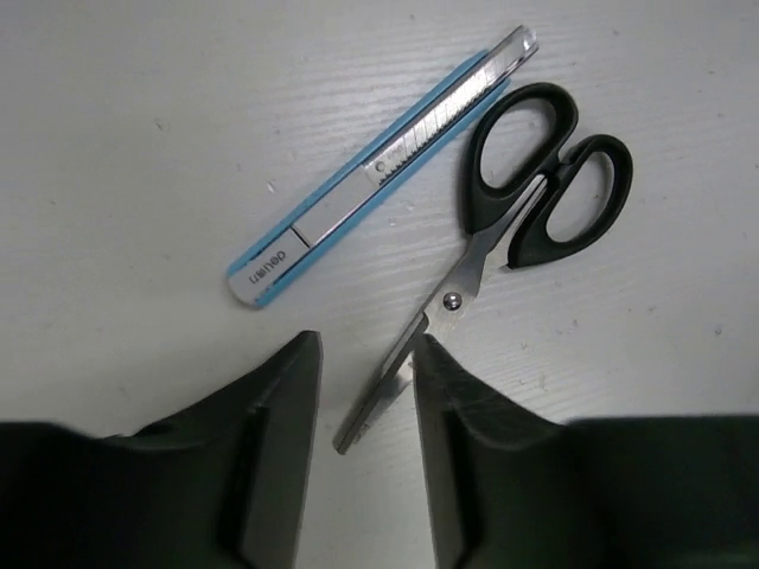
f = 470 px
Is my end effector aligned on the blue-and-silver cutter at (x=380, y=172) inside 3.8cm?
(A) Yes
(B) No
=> A
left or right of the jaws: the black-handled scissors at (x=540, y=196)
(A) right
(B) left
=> A
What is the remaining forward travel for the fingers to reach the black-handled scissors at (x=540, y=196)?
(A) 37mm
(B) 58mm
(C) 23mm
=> B
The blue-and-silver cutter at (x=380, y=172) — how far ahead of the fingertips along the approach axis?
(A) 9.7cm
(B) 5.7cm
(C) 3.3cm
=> B
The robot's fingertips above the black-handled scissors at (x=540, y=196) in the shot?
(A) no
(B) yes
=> A
